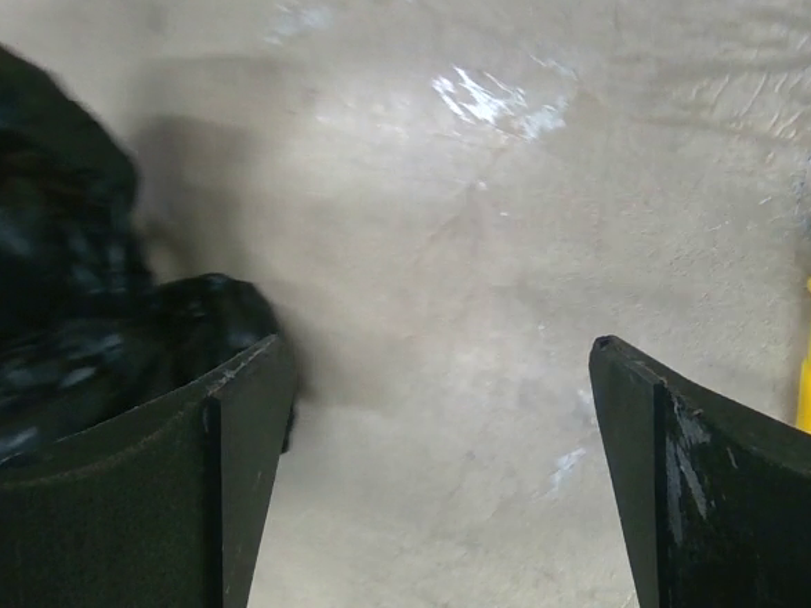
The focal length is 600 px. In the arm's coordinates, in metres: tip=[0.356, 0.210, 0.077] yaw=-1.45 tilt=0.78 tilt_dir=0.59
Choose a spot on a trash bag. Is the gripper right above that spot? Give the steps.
Trash bag: pixel (24, 335)
Where the gripper would land: (522, 333)
Error right in the image ≈ -0.141 m
Error up in the image ≈ 0.004 m
Image right, in the arm's axes = (cos(yaw), sin(yaw)) = (cos(-1.45), sin(-1.45)) = (0.121, -0.993)
Image up, in the arm's axes = (-sin(yaw), cos(yaw)) = (0.993, 0.121)
Move = error right × image right + error up × image up = -0.141 × (0.121, -0.993) + 0.004 × (0.993, 0.121) = (-0.013, 0.140) m
Goal = tip + move = (0.356, 0.210) + (-0.013, 0.140) = (0.343, 0.350) m
Distance to move = √((-0.013)² + 0.140²) = 0.141 m
Lined up (within 0.02 m)? 0.141 ≥ 0.02, so no
